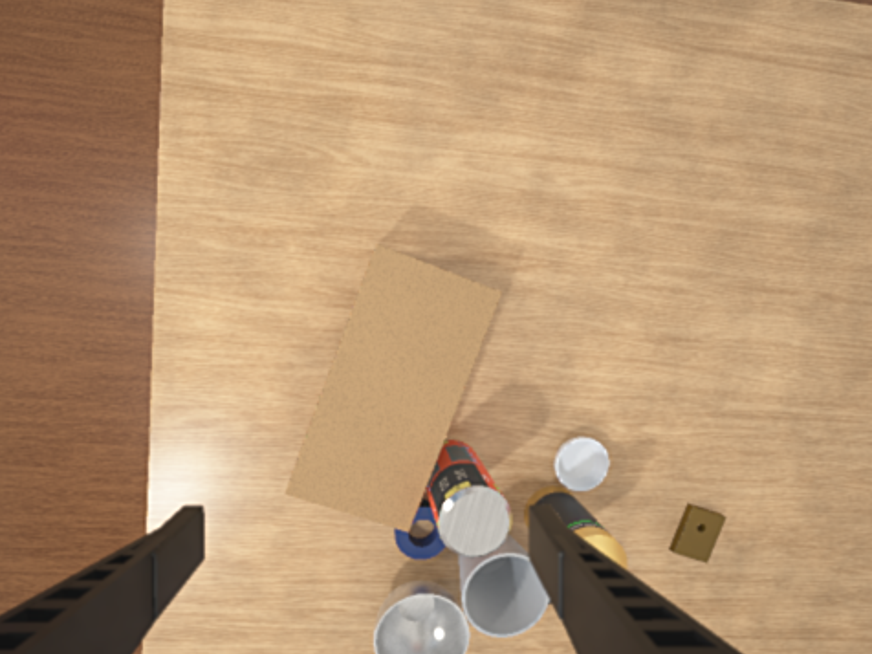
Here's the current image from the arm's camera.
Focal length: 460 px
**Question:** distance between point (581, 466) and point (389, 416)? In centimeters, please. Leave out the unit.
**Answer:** 25

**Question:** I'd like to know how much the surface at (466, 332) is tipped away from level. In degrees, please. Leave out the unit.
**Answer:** 0

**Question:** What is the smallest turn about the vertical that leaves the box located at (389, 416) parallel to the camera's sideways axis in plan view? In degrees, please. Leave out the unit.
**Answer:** 69

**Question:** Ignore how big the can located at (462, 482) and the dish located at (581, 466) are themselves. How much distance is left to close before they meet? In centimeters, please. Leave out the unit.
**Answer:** 8

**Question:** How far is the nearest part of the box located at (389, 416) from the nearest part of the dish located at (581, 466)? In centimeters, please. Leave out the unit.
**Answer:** 15

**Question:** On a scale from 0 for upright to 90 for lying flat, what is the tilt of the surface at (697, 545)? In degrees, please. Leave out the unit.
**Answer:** 90

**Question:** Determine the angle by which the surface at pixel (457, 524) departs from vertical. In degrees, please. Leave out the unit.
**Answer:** 90

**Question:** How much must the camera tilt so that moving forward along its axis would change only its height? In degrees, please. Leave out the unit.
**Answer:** 11

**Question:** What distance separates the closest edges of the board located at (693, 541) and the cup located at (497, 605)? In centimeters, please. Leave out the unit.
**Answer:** 19

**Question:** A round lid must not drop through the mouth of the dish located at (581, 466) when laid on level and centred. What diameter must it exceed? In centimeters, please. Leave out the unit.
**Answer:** 6

